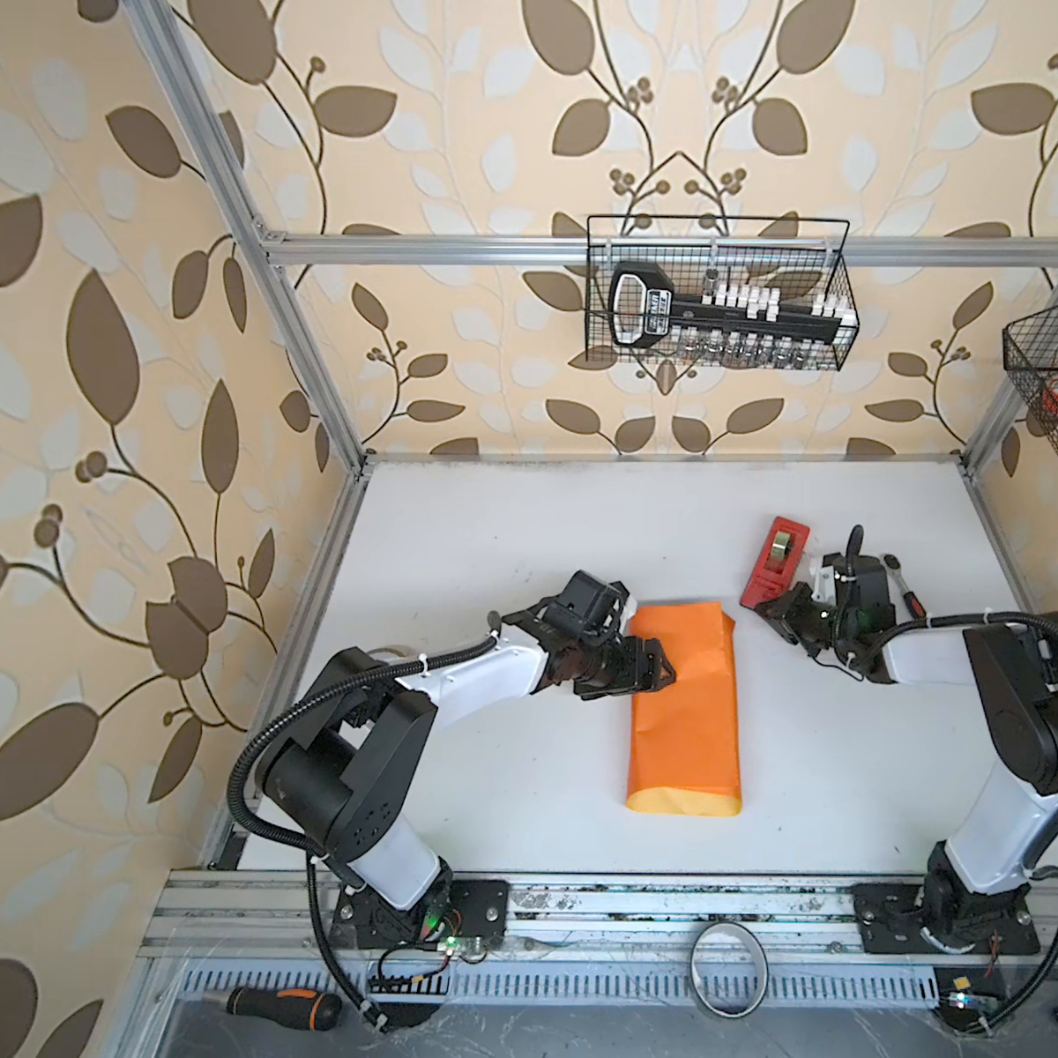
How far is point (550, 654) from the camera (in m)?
0.646
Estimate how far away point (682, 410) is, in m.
1.180
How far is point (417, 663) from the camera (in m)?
0.511
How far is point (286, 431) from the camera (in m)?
1.057
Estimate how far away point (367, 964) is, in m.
0.728
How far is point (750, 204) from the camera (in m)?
0.895
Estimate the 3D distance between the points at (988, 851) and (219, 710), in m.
0.931
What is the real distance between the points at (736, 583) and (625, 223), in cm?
56.8
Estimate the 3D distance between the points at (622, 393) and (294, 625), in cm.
67.5
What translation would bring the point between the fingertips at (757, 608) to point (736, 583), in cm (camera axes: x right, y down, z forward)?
-2.1, -3.3, 6.4
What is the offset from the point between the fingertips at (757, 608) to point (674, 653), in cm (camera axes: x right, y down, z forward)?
-13.3, 5.0, -9.1
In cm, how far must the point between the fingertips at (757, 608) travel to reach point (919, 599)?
26.2
